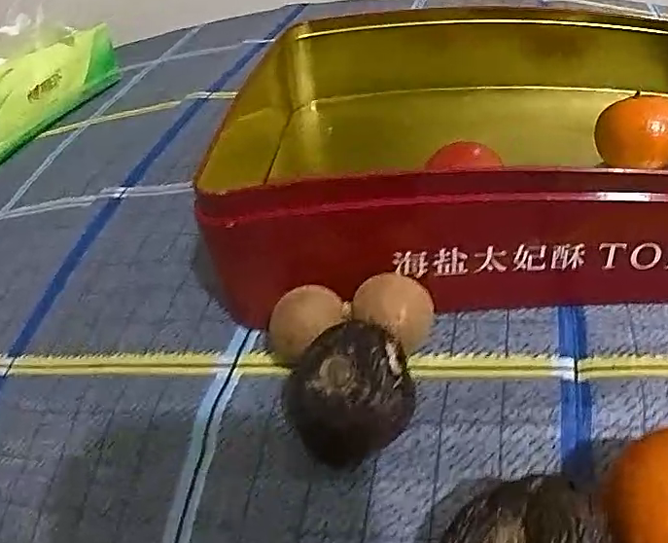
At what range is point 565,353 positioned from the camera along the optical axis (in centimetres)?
16.5

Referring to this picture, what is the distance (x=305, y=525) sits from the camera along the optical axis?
0.139 metres

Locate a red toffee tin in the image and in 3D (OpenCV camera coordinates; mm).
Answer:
[547, 251], at (61, -7, 168)

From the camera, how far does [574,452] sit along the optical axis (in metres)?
0.139

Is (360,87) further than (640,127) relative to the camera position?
Yes

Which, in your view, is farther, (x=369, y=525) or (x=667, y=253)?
(x=667, y=253)

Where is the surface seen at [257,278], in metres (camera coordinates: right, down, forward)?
(-0.023, 0.001, 0.183)

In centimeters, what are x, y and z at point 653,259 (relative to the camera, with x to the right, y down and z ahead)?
(9.6, -0.7, 16.5)

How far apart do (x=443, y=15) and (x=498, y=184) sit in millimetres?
176

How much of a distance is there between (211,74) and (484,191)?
1.040ft

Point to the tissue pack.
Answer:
(28,95)

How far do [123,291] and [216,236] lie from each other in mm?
76

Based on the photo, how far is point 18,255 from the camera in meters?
0.282

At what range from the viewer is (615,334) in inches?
6.59

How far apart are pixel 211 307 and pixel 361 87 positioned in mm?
165

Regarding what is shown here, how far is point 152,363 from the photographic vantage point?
7.74 inches

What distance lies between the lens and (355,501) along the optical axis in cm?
14.2

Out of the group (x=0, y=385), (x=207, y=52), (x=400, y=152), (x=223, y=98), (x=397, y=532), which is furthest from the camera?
(x=207, y=52)

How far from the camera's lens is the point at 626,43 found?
0.286 meters
